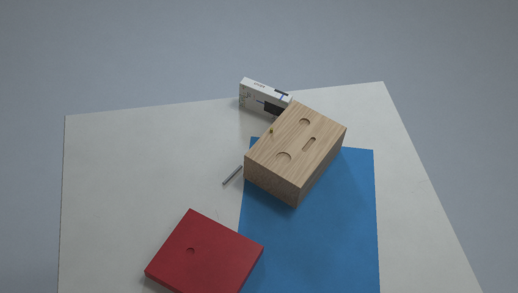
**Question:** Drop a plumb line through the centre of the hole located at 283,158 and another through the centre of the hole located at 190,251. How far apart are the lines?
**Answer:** 19.1 centimetres

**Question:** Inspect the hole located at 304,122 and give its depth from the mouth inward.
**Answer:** 0.5 centimetres

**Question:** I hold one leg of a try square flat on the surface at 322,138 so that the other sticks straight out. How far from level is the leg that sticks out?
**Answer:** 90 degrees

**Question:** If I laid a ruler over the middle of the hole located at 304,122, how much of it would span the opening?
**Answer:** 1.8 centimetres

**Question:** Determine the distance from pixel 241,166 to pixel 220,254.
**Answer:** 16.6 centimetres

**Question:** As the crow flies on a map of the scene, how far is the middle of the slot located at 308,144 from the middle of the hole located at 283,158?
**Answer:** 5.0 centimetres

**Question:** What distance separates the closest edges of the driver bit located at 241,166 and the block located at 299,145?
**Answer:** 1.1 centimetres

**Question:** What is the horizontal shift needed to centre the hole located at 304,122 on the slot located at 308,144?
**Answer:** 4.5 centimetres

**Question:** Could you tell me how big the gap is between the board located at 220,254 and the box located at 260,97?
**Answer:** 23.3 centimetres

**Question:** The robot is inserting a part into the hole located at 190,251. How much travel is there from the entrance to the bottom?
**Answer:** 0.3 centimetres

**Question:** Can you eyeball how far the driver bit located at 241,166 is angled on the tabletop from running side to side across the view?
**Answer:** 52 degrees

